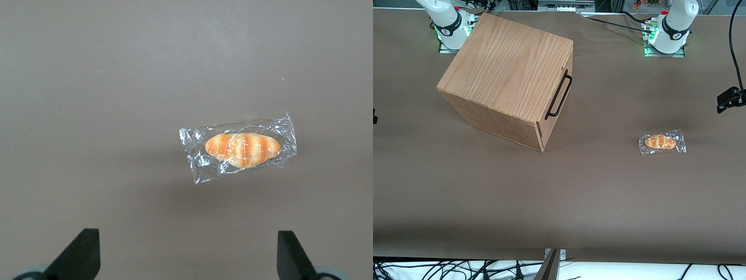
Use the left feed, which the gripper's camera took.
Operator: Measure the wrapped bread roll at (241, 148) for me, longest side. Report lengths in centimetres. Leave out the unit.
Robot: 13.1
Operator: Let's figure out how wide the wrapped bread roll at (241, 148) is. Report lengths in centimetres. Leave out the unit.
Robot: 6.3
